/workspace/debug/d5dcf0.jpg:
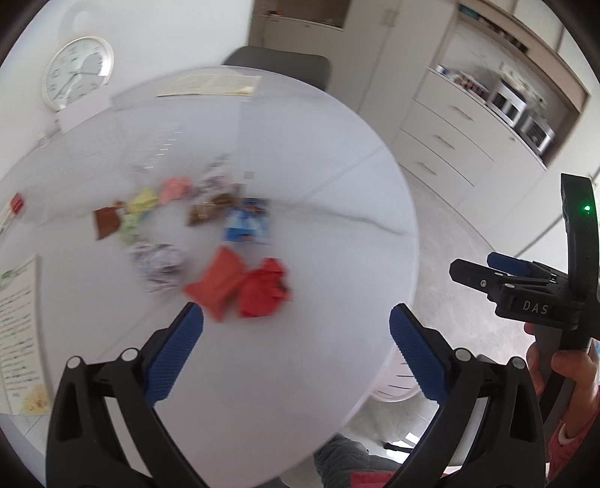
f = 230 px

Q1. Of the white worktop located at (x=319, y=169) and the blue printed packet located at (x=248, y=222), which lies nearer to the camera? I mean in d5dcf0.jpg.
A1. blue printed packet

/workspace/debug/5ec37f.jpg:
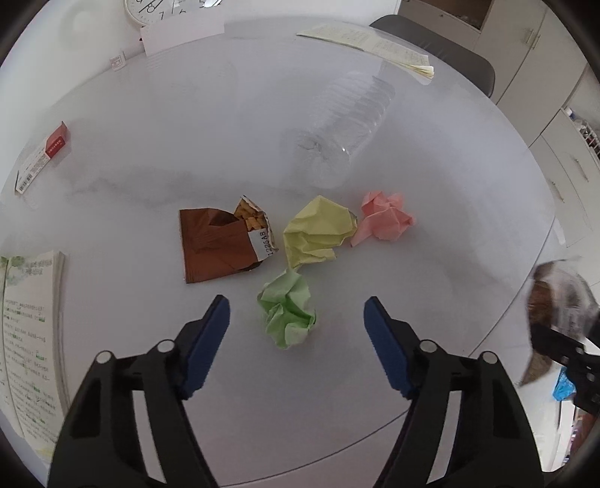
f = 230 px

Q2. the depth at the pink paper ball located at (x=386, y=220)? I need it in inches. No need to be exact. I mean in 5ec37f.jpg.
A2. 6

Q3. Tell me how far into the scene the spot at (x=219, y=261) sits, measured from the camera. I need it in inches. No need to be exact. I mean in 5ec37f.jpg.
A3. 6

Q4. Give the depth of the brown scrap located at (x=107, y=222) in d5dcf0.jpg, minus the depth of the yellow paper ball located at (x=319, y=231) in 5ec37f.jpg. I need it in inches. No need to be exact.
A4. 4

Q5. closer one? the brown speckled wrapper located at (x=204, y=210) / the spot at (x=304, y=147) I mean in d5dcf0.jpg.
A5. brown speckled wrapper located at (x=204, y=210)

